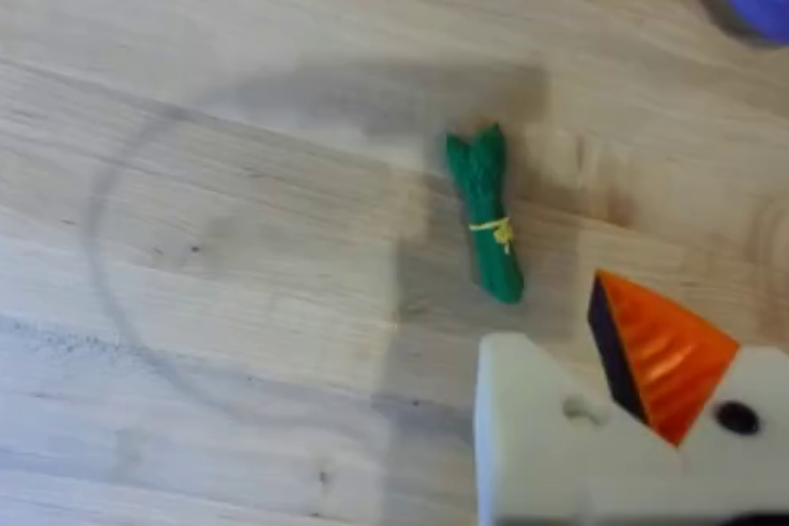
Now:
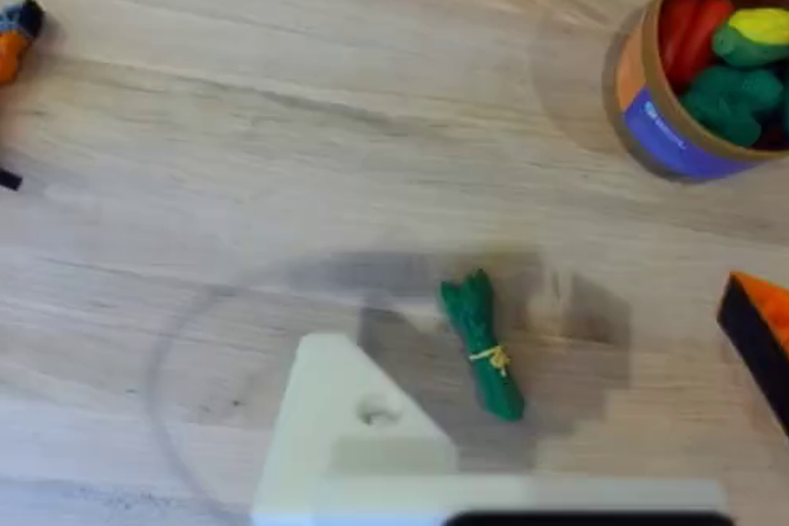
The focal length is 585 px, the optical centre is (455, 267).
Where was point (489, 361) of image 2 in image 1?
[492, 234]
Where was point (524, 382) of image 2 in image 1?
[526, 260]
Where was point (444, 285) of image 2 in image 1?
[450, 139]
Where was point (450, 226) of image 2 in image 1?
[465, 64]
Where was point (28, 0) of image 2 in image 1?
out of view
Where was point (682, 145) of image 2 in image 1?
out of view
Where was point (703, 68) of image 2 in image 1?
out of view
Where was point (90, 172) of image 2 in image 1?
out of view
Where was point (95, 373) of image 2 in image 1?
[23, 197]
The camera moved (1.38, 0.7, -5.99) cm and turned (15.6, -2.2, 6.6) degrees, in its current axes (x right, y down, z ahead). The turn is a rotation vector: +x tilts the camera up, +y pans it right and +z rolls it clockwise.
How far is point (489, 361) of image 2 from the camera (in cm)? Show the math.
In image 1: (492, 234)
Lens distortion: small
Corrected for the turn = (492, 234) rotated by (-15.6, 2.2, -6.6) degrees = (521, 390)
Shift in x = 521 - 489 = 32 px
Pixels from centre = 521 - 455 = 66 px
Depth = (focal length × move right - pixels from centre × move ahead) / shift = (585 × 1.38 - 66 × (-5.99)) / 32 = (807.3 - (-395.34)) / 32 = 1202.64 / 32 = 37.6 cm
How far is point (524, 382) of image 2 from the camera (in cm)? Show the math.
In image 1: (526, 260)
Lens distortion: small
Corrected for the turn = (526, 260) rotated by (-15.6, 2.2, -6.6) degrees = (560, 413)
Shift in x = 560 - 524 = 36 px
Pixels from centre = 560 - 455 = 105 px
Depth = (focal length × move right - pixels from centre × move ahead) / shift = (585 × 1.38 - 105 × (-5.99)) / 36 = (807.3 - (-628.95)) / 36 = 1436.25 / 36 = 39.9 cm
